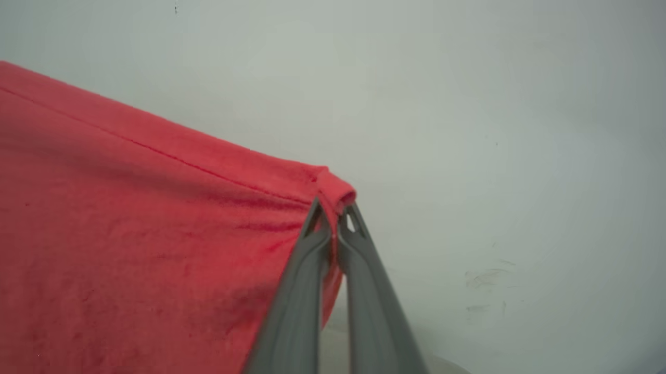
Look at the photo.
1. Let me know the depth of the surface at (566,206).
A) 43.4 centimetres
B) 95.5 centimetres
A)
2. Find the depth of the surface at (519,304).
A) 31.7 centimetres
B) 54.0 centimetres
B)
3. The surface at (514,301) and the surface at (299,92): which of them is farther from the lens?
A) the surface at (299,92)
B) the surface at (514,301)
B)
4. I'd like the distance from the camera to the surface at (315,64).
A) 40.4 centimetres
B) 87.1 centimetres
A)
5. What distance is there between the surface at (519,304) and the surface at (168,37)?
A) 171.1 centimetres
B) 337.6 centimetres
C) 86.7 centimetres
C)
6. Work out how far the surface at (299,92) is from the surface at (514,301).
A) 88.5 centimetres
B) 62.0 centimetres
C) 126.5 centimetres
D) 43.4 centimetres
B)
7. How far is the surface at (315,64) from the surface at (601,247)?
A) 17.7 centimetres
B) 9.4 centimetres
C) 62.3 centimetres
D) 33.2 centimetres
C)
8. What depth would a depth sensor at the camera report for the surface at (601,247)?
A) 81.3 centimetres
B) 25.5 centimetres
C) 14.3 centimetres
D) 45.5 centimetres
D)
